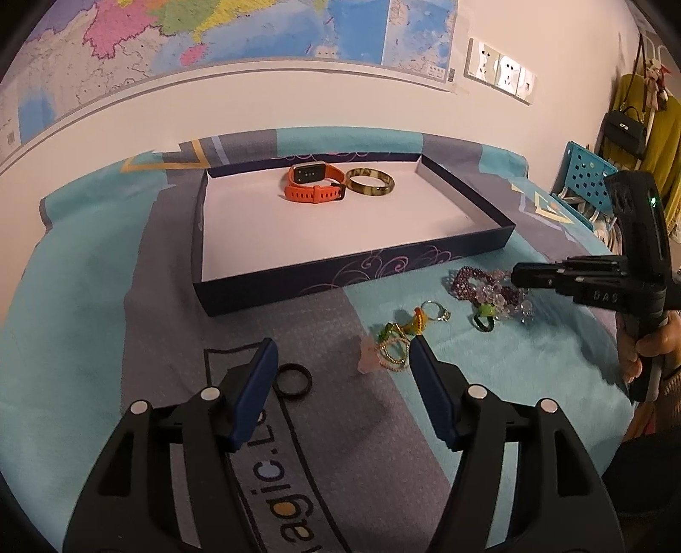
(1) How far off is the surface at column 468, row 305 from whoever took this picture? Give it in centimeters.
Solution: Estimated at 18.8 cm.
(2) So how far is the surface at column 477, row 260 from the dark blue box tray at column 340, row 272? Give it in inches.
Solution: That's roughly 5.7 in.
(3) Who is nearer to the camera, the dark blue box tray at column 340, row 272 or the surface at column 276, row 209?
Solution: the dark blue box tray at column 340, row 272
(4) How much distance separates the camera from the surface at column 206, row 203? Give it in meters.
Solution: I'd say 0.242 m.
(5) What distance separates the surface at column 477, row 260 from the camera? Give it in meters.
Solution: Depth: 0.230 m.
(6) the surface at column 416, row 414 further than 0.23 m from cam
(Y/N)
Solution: N
